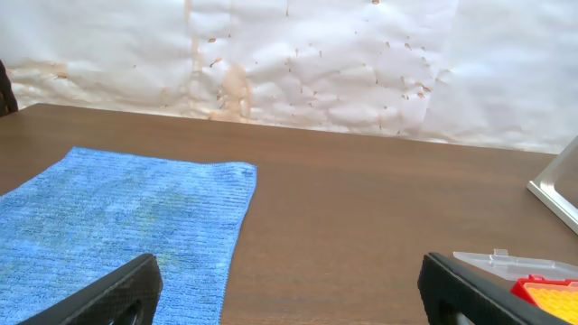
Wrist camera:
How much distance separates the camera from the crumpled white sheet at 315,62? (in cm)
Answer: 56.7 centimeters.
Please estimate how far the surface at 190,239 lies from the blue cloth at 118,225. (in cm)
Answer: 8.7 centimeters.
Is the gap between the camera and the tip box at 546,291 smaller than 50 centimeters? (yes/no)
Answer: Yes.
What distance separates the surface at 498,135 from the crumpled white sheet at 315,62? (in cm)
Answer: 42.1 centimeters.
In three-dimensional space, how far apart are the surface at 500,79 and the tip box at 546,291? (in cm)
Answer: 47.7 centimeters.
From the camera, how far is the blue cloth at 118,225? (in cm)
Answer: 33.4 centimeters.
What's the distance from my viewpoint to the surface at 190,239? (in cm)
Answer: 32.6 centimeters.
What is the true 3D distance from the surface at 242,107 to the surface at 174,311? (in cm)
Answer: 43.6 centimeters.
